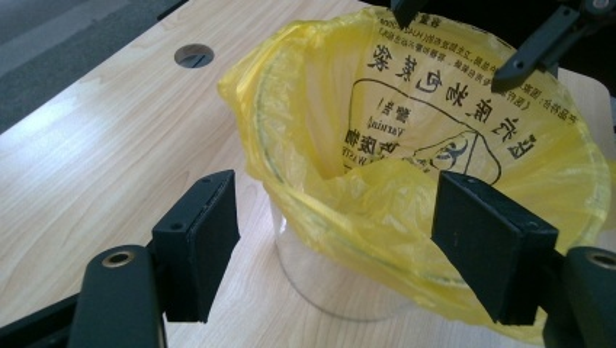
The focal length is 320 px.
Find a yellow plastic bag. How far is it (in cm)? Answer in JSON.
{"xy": [368, 110], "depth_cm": 21.3}
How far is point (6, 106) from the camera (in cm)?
115.0
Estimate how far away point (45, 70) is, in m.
1.270
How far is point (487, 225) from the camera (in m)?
0.075
